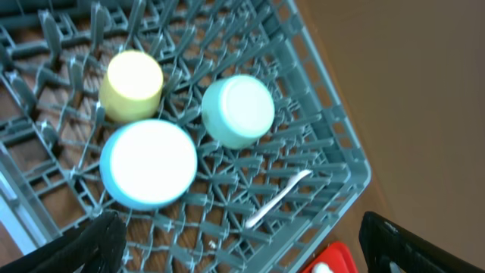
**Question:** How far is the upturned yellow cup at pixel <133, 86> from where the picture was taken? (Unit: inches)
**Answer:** 10.9

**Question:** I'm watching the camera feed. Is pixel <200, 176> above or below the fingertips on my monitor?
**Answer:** above

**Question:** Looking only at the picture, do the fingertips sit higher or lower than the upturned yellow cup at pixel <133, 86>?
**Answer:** lower

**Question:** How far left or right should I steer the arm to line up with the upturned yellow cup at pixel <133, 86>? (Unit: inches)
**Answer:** left by 4.8

